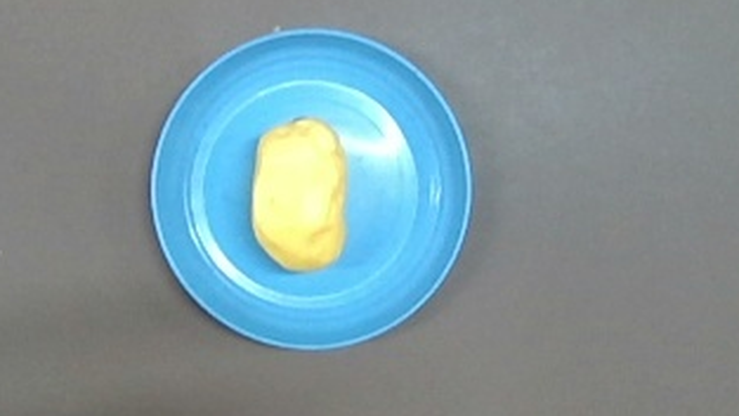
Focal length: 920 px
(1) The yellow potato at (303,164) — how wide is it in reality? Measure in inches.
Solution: The yellow potato at (303,164): about 2.1 inches.
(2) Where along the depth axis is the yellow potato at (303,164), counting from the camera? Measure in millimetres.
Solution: Estimated at 537 millimetres.
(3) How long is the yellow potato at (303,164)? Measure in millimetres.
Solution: close to 90 millimetres
